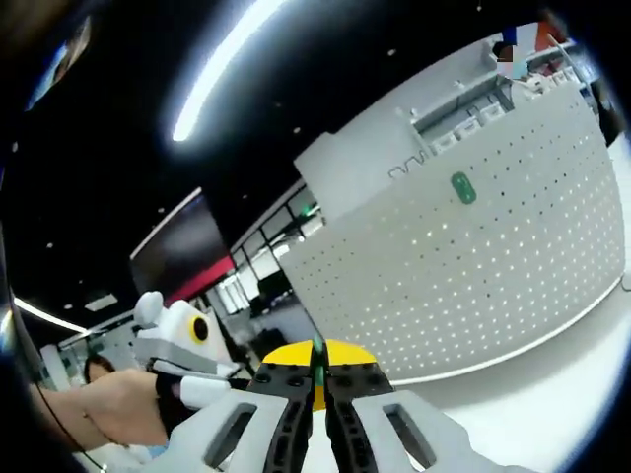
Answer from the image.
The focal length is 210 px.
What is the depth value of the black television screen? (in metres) 0.665
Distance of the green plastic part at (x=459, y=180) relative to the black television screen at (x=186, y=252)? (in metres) 0.818
